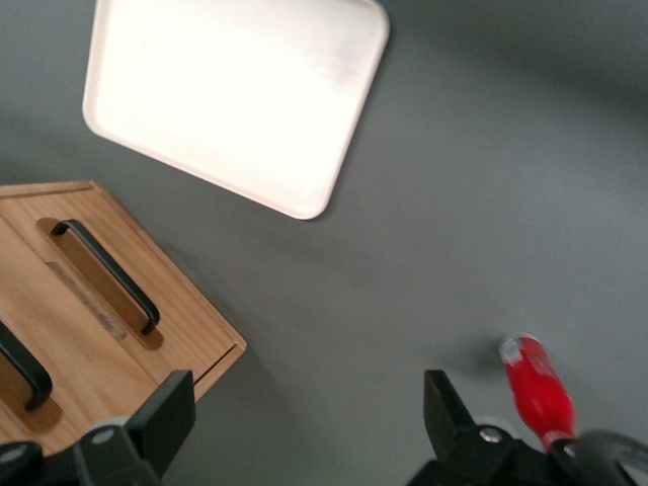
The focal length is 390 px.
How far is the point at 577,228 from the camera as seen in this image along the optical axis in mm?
447

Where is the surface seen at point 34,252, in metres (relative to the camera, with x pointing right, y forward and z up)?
(-0.330, 0.434, -0.010)

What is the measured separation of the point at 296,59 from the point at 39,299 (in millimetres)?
393

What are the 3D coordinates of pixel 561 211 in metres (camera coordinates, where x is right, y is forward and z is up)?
(0.268, 0.446, 0.037)

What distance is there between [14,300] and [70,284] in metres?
0.06

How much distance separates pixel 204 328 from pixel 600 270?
0.51m

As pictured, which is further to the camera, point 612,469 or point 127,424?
point 127,424

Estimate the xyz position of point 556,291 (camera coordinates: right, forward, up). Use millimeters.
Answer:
(275, 468, -58)

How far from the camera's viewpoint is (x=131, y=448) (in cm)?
10.0

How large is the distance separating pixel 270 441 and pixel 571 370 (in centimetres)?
45.4

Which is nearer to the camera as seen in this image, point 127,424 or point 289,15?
point 127,424

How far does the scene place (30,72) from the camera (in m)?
0.57

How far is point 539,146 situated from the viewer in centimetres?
43.7

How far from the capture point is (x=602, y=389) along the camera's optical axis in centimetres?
48.1

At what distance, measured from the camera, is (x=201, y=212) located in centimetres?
56.1

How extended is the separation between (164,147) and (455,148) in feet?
1.29

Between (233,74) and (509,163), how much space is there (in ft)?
1.18

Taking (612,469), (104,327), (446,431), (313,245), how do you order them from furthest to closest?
(313,245)
(104,327)
(446,431)
(612,469)

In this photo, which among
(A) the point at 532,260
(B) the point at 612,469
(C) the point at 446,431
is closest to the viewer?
(B) the point at 612,469

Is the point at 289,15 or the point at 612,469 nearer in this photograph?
the point at 612,469

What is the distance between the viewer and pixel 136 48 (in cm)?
52.5

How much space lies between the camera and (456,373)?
0.52 meters

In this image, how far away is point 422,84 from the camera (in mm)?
451
